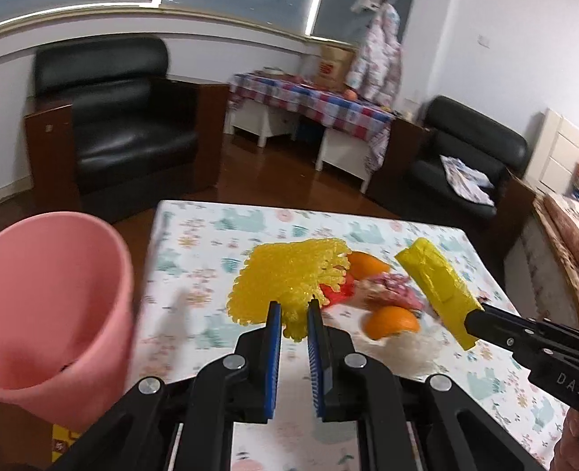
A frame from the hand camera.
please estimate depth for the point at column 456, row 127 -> approx. 1561 millimeters
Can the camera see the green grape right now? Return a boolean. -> false
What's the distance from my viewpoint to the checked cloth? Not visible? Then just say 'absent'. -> approx. 1643 millimeters
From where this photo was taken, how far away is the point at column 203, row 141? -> approx. 1171 millimeters
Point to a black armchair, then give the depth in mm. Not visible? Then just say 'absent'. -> column 126, row 133, 956 millimeters
